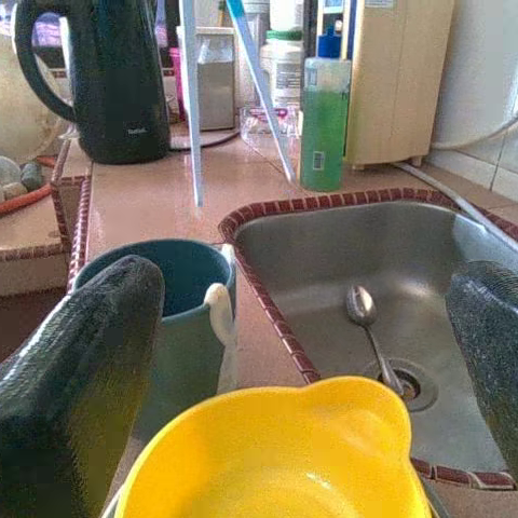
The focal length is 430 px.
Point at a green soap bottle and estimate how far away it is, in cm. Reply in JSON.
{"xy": [324, 107], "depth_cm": 55.3}
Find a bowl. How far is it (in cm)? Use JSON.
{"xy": [280, 452], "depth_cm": 19.1}
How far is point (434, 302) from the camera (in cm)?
60.5
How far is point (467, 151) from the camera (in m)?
0.647
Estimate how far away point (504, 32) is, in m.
0.563
